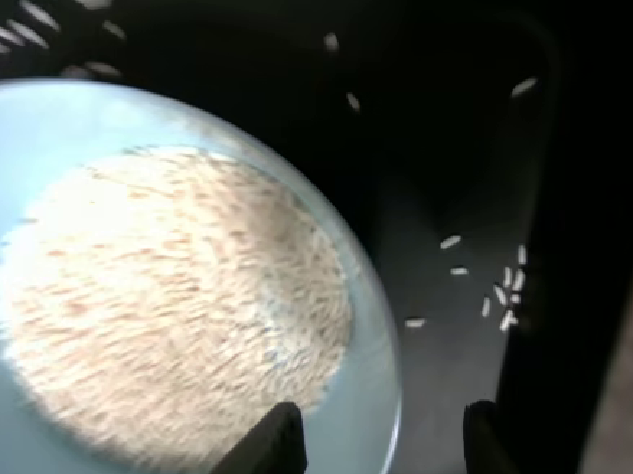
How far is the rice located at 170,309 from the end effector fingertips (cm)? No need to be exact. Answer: 7 centimetres
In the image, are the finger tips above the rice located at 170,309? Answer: no
